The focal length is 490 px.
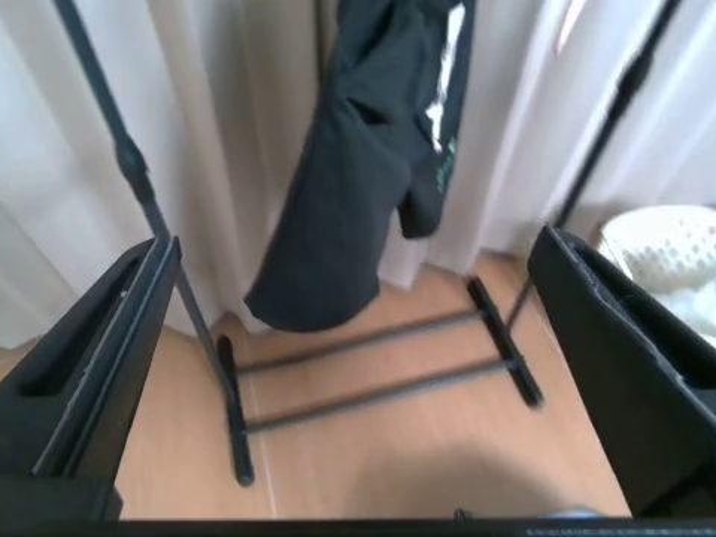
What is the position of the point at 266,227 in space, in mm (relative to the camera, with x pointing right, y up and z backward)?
(-218, 98, -1139)

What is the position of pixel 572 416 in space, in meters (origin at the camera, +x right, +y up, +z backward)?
(0.538, -0.376, -1.286)

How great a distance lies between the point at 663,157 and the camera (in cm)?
137.9

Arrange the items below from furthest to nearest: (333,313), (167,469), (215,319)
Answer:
1. (215,319)
2. (167,469)
3. (333,313)

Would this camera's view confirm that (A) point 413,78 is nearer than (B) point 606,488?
Yes

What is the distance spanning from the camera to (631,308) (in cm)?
16.8

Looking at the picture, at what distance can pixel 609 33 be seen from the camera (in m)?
0.996

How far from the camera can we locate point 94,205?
937mm

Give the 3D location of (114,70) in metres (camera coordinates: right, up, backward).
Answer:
(-0.382, 0.310, -0.734)

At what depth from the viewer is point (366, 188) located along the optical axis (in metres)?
0.537

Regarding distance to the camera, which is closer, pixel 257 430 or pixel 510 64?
pixel 510 64

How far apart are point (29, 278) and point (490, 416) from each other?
46.56 inches

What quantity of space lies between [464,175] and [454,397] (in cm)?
57.2

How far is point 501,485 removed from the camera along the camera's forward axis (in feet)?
3.868

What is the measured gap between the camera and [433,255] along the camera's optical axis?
4.935 ft

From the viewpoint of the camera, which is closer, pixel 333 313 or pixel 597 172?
pixel 333 313

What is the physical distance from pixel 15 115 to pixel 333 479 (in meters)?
0.993

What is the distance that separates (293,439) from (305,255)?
77.6cm

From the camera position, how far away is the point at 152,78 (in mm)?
777

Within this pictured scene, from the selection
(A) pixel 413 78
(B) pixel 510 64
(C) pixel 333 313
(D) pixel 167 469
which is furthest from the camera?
(D) pixel 167 469

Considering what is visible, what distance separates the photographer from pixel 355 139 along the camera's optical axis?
18.70 inches

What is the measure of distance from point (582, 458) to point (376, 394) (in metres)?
0.514

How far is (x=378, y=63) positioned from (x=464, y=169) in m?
0.804
